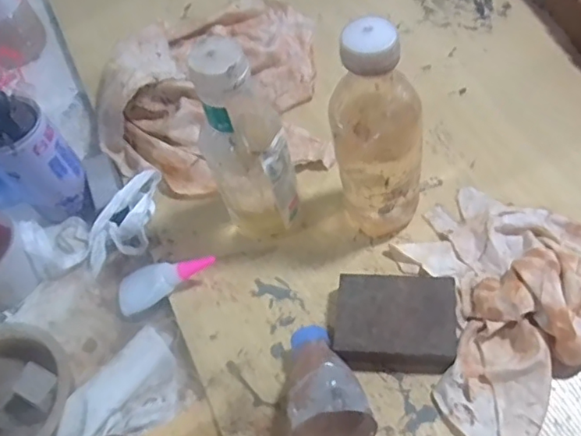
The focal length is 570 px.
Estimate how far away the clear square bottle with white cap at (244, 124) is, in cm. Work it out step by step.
Edges: (213, 35), (271, 236)
Actual span ≈ 17.1 cm
Span in the image = √((271 - 213)² + (236 - 35)²) = 209 px
Distance from the camera = focal length × actual span / span in the image = 570 × 17.1 / 209 = 46.6 cm
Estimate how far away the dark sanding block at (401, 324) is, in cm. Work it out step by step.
Edges: (331, 323), (457, 323)
Actual span ≈ 10.5 cm
Span in the image = 457 - 331 = 126 px
Distance from the camera = focal length × actual span / span in the image = 570 × 10.5 / 126 = 47.5 cm
